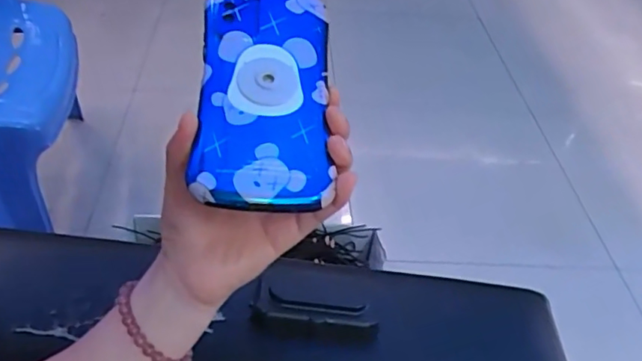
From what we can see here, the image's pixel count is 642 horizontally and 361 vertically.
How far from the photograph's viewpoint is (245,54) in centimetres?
34.1

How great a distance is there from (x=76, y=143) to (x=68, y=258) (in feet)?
3.325

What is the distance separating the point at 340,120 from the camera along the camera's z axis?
329 mm

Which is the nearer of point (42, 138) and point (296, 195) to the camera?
point (296, 195)

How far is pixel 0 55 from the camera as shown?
107.5cm

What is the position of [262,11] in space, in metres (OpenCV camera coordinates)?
(-0.039, -0.112, 0.367)

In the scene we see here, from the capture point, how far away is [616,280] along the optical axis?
130.5 centimetres

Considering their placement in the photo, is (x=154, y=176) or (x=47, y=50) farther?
(x=154, y=176)

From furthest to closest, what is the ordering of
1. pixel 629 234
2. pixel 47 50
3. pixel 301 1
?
pixel 629 234 → pixel 47 50 → pixel 301 1

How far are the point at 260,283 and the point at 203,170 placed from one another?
210 mm

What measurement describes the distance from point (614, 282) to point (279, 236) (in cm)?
120.4

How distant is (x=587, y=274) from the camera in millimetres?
1347

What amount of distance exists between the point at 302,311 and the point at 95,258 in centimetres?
19.9

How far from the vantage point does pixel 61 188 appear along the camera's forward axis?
53.64 inches

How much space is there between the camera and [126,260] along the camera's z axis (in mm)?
505

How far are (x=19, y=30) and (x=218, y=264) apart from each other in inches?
42.41

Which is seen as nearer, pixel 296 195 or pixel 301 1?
pixel 296 195

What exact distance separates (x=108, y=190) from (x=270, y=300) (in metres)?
1.047

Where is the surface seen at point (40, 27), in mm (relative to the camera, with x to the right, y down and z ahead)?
(-600, -328, 1154)

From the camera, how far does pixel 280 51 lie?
1.141 ft

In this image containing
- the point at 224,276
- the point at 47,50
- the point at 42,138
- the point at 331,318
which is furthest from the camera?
the point at 47,50

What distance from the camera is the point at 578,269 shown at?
1367mm

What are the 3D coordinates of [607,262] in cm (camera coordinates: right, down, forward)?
(66.9, 19.2, 134.5)
